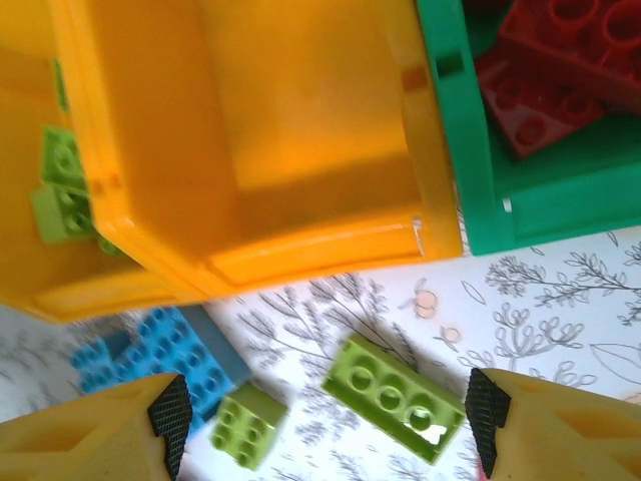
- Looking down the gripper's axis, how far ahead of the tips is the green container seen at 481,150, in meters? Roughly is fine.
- 0.04m
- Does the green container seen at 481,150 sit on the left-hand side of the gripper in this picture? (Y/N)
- N
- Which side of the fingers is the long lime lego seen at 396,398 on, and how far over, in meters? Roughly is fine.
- 0.03m right
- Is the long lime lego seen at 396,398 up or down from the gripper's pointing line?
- down
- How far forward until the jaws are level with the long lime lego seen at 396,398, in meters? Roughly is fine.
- 0.07m
